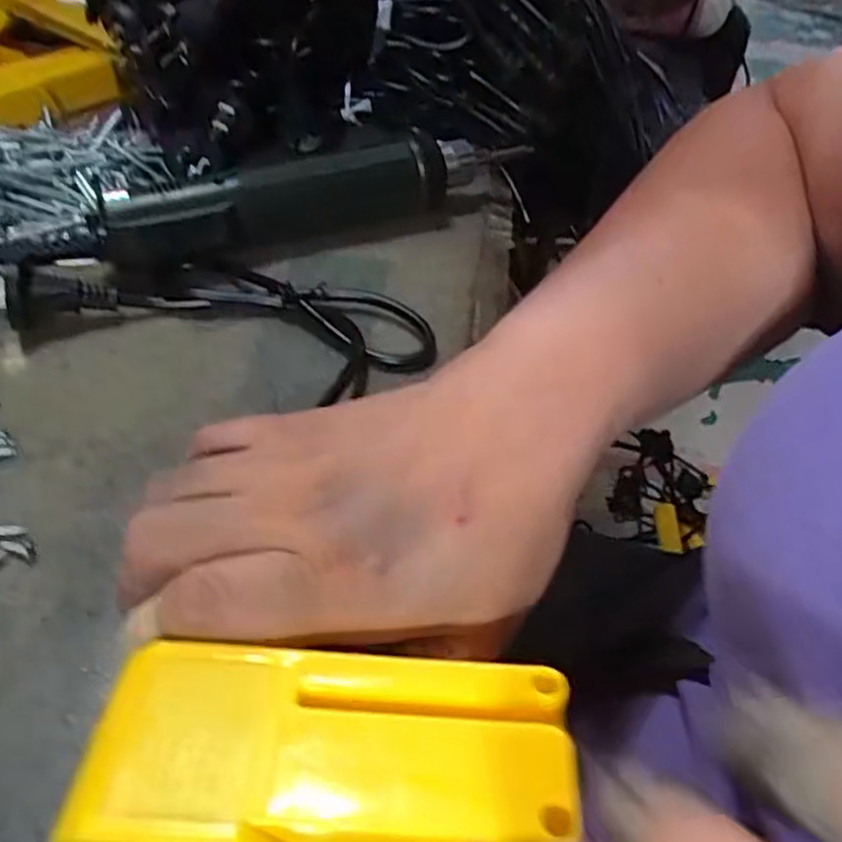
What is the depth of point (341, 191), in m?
0.404
